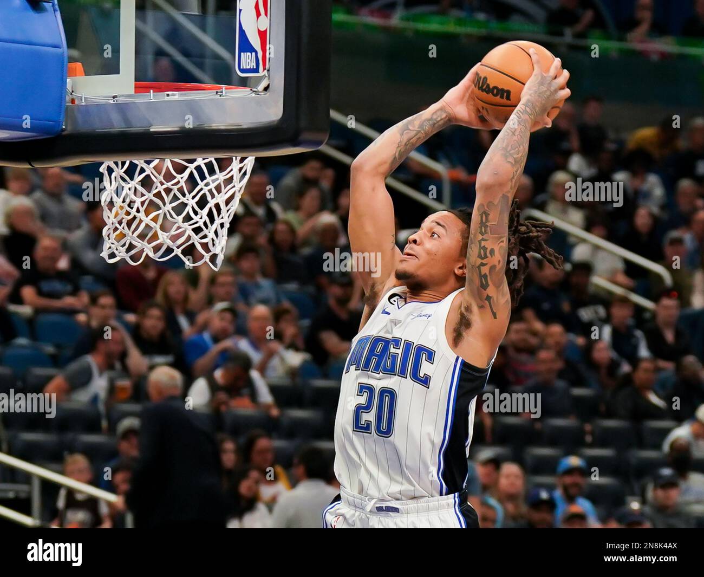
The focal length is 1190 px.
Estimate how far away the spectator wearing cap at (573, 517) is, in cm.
624.6
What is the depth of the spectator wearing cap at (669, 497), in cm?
651.6
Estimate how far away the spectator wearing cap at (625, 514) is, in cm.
647.7
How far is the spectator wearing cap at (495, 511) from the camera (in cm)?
619.1
